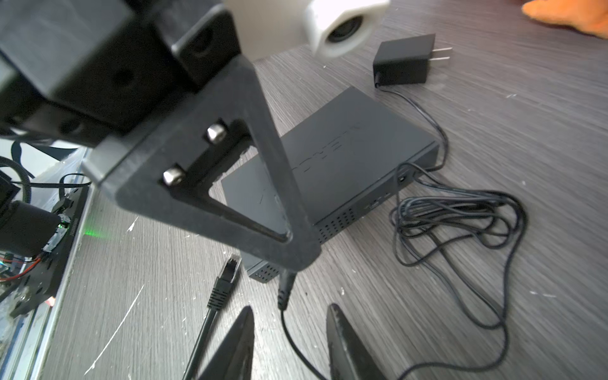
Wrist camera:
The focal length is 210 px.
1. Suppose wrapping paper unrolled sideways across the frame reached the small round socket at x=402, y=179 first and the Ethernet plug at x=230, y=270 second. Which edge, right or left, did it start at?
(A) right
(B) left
(A) right
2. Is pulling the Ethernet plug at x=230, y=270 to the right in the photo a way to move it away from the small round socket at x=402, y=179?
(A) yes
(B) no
(B) no
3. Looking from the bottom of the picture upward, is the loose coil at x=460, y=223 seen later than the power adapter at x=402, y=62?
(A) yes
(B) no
(B) no
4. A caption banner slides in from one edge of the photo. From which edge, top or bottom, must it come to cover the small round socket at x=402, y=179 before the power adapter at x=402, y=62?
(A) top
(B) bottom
(B) bottom
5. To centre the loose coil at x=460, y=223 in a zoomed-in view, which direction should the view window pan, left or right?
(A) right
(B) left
(A) right
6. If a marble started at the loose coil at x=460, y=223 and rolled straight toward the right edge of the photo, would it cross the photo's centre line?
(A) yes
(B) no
(B) no
